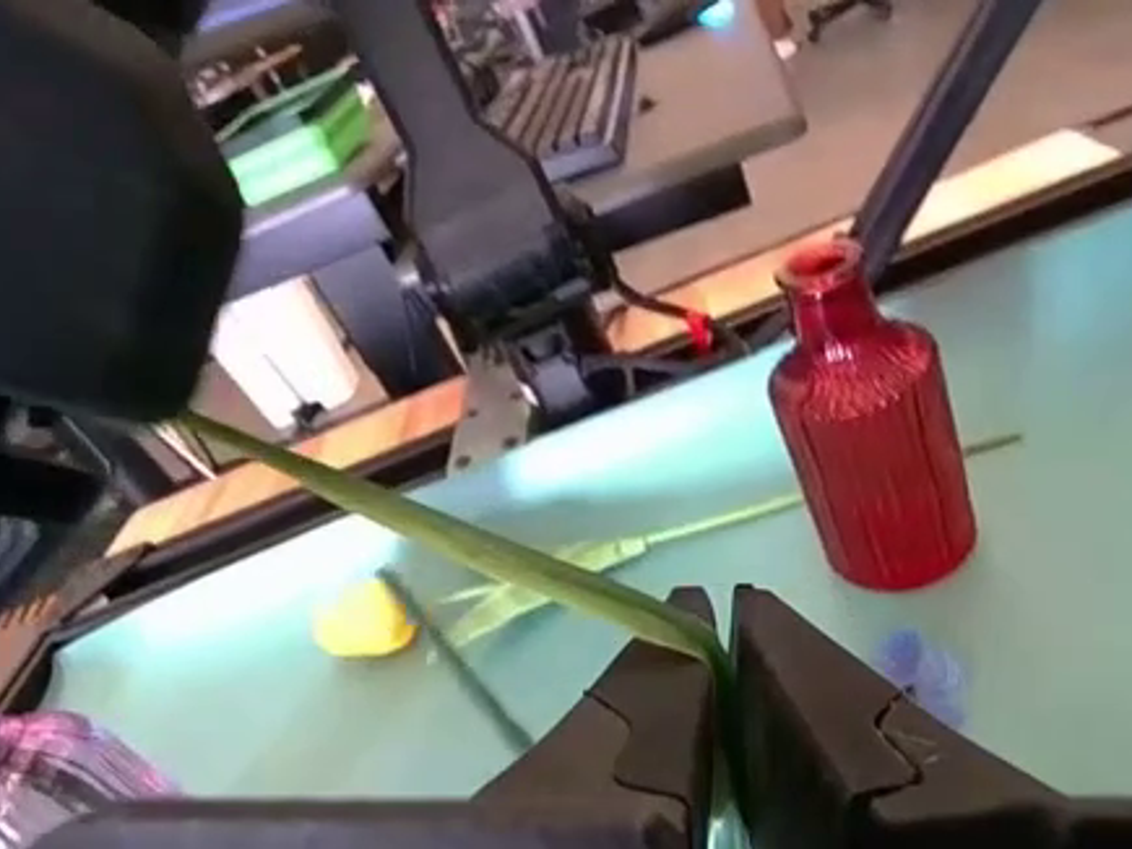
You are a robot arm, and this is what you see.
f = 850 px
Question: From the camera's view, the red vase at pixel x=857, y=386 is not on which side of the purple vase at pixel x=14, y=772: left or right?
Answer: left

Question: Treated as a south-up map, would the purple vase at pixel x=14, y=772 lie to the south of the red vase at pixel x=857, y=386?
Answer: no

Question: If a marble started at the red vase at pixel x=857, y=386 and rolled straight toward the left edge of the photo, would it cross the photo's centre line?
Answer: yes

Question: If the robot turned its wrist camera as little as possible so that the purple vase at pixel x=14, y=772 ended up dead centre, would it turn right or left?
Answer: left

